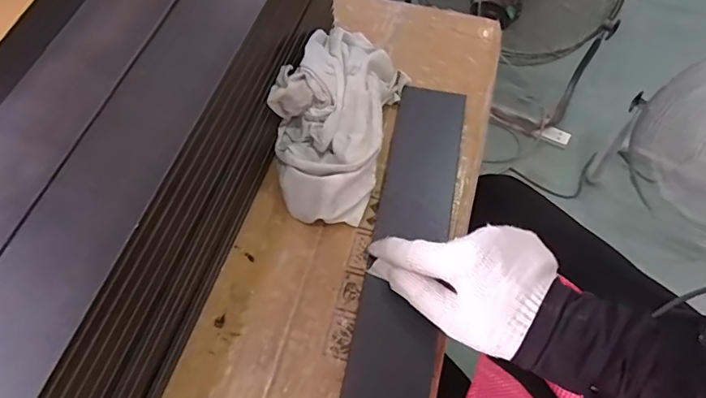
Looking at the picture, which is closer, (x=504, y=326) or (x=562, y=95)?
(x=504, y=326)

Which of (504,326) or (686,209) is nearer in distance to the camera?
(504,326)

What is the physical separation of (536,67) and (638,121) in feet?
1.142

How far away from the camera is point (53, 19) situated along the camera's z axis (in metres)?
0.506

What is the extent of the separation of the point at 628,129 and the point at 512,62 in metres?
0.384

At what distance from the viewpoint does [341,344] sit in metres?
0.360

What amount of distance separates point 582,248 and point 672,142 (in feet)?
2.770

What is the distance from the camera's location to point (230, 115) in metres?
0.329

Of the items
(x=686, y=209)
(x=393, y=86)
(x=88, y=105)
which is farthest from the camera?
(x=686, y=209)

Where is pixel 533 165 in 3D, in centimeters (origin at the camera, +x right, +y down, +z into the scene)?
(48.0, -9.0, 126.8)

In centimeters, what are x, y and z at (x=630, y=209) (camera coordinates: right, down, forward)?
(70.2, 2.8, 120.4)

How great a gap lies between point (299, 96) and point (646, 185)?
116.1 cm

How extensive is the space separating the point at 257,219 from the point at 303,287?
73mm

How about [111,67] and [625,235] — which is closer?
[111,67]

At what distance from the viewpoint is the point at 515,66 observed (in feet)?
4.521

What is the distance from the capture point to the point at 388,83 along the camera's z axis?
0.460 m

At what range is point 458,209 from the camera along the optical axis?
41.1 cm

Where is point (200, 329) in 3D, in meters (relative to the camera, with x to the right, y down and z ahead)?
(-0.118, 0.101, 0.369)

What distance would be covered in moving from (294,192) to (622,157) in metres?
1.200

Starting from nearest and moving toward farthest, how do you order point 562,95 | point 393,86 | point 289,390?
point 289,390 < point 393,86 < point 562,95

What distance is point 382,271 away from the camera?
14.40 inches

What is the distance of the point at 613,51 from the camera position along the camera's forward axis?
1626 millimetres

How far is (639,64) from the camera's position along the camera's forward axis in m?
1.639
